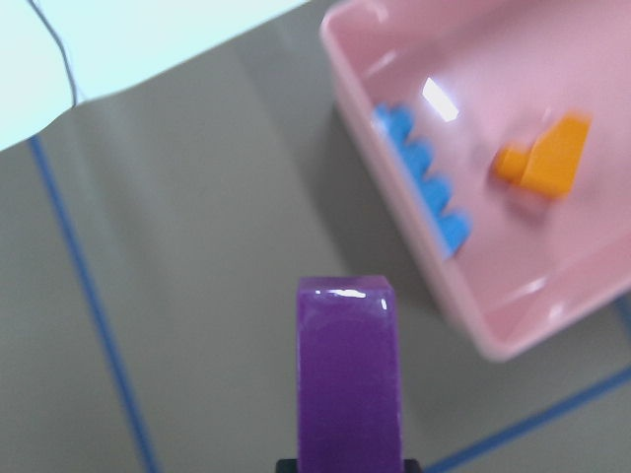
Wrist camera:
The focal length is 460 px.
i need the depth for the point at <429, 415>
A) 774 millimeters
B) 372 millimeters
B
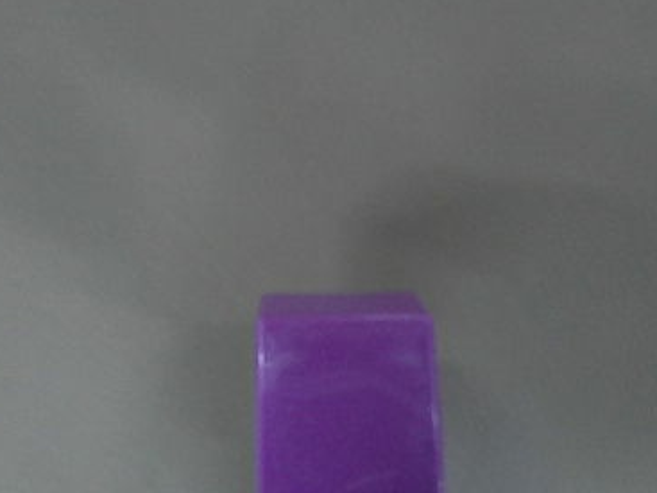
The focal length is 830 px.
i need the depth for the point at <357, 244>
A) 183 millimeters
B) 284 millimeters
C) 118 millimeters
A
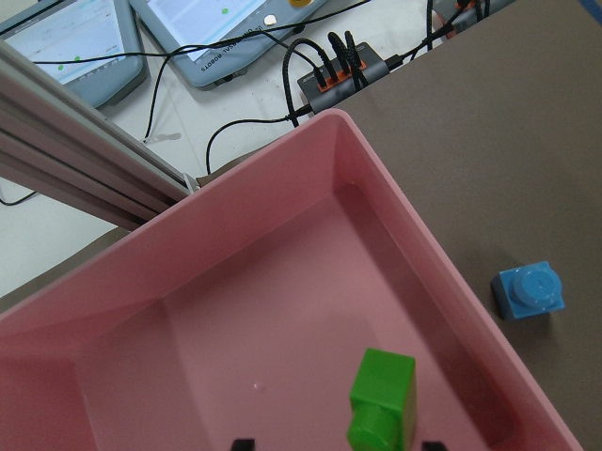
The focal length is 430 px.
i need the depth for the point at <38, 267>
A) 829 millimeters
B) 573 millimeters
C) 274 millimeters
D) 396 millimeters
B
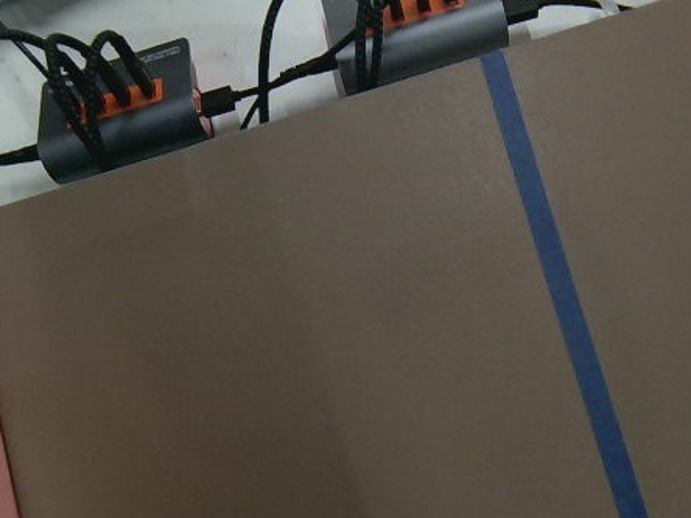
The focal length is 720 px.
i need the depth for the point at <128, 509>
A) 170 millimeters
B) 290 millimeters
B
